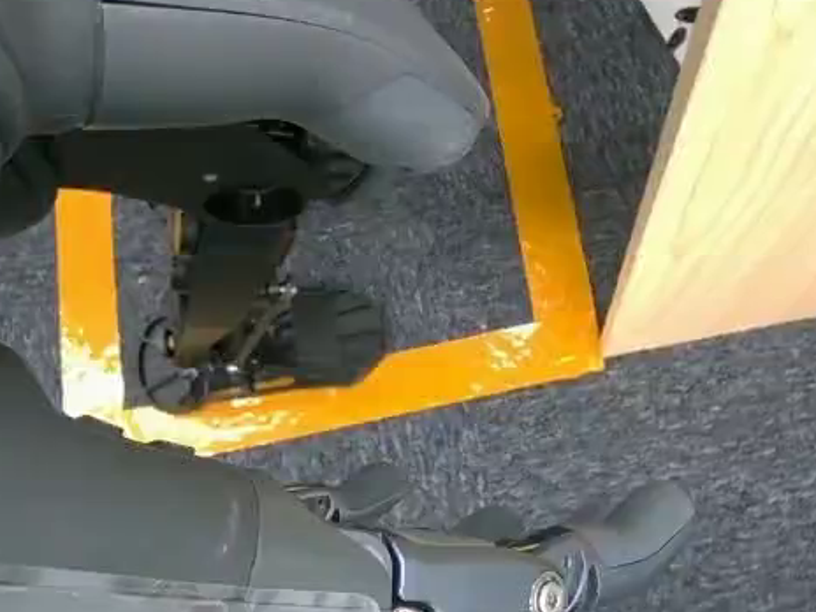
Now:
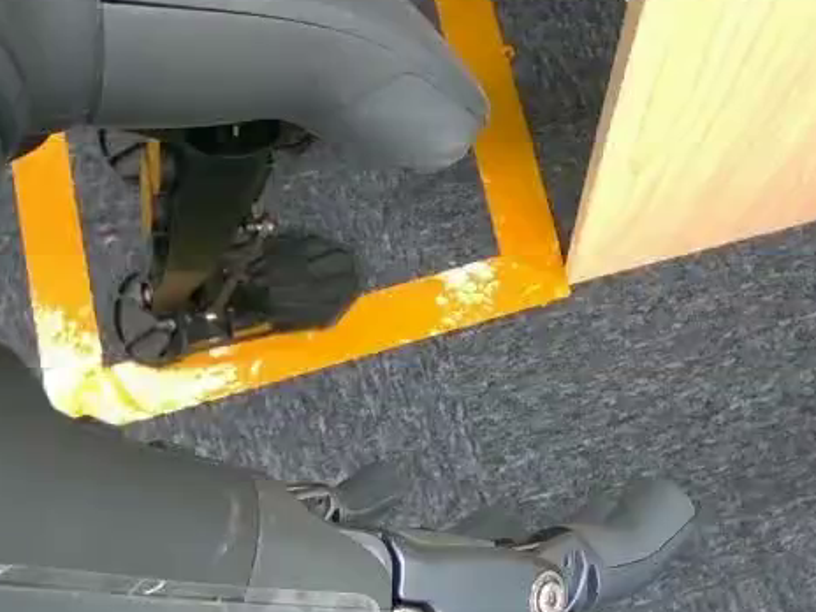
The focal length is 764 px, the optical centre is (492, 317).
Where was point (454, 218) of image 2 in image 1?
[489, 281]
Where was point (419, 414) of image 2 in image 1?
[438, 483]
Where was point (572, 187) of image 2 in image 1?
[613, 255]
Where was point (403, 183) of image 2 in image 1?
[439, 241]
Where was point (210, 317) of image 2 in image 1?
[232, 368]
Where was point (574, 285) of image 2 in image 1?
[608, 359]
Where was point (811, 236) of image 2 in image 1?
out of view
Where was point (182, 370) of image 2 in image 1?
[200, 419]
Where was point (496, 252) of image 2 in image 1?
[530, 319]
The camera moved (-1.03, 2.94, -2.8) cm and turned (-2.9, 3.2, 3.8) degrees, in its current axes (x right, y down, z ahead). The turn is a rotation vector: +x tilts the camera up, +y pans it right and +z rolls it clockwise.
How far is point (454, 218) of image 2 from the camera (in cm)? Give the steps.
Match in image 1: (489, 281)
Lens distortion: small
Without the rotation = (489, 281) rotated by (2.9, -3.2, -3.8) degrees = (443, 244)
Disparity in y = 244 − 218 = 26 px
Pixels from centre = 244 − 317 = -73 px
Depth = (focal length × move down − pixels from centre × move ahead) / disparity = (764 × 2.94 − (-73) × (-2.8)) / 26 = (2246.16 − 204.4) / 26 = 2041.76 / 26 = 78.5 cm
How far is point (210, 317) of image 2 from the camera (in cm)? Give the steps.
Match in image 1: (232, 368)
Lens distortion: small
Without the rotation = (232, 368) rotated by (2.9, -3.2, -3.8) degrees = (187, 349)
Disparity in y = 349 − 317 = 32 px
Pixels from centre = 349 − 317 = 32 px
Depth = (focal length × move down − pixels from centre × move ahead) / disparity = (764 × 2.94 − 32 × (-2.8)) / 32 = (2246.16 − (-89.6)) / 32 = 2335.76 / 32 = 73.0 cm
